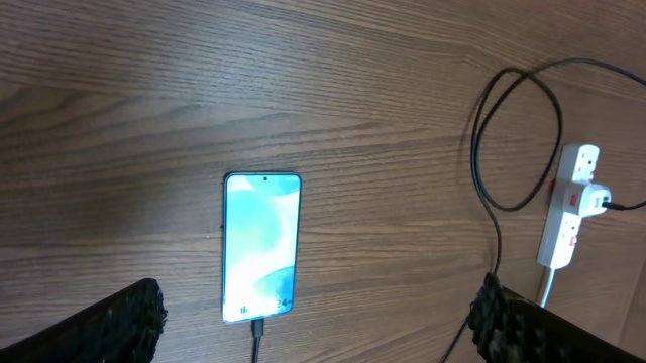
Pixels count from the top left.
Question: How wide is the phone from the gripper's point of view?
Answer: 75 mm

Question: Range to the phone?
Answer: 318 mm

